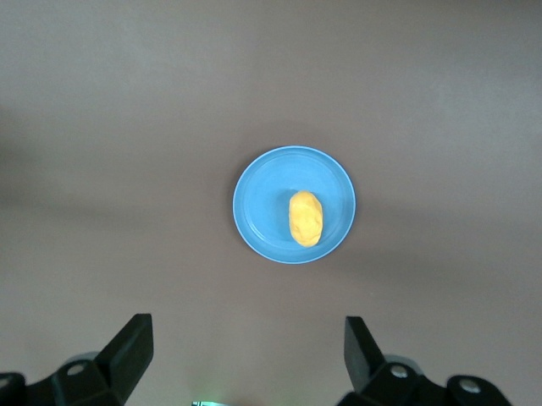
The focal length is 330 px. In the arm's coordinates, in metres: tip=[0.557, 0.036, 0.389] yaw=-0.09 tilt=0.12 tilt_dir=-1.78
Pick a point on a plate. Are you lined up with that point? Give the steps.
Plate: pixel (284, 171)
Going straight down, the gripper lands at: (267, 186)
Offset right in the picture ≈ 0.030 m
Offset up in the picture ≈ 0.024 m
Picture right, in the arm's axes = (cos(yaw), sin(yaw)) = (cos(-0.09), sin(-0.09)) = (0.996, -0.090)
Picture up, in the arm's axes = (-sin(yaw), cos(yaw)) = (0.090, 0.996)
Move = offset right * picture right + offset up * picture up = 0.030 * (0.996, -0.090) + 0.024 * (0.090, 0.996) = (0.032, 0.021) m
Goal = tip + move = (0.557, 0.036) + (0.032, 0.021) = (0.589, 0.057) m
Length of the move = sqrt(0.032^2 + 0.021^2) = 0.038 m
Lined up (within 0.02 m)? 0.038 >= 0.02, so no
